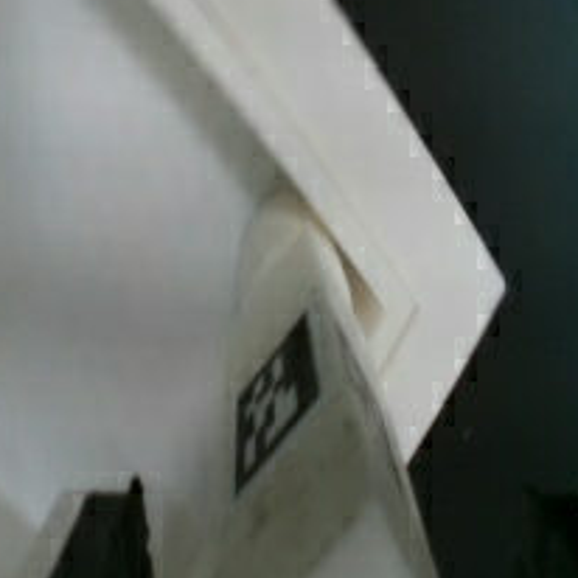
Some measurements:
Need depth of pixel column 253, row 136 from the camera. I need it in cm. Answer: I'd say 14.3 centimeters.
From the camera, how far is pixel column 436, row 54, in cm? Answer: Its depth is about 14.6 centimeters.
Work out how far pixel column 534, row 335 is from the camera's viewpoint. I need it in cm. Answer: 17.6 centimeters.
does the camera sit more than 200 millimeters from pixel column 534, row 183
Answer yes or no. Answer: no
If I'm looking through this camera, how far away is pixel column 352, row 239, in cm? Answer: Approximately 12.5 centimeters.
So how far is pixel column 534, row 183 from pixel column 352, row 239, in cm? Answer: I get 8.2 centimeters.
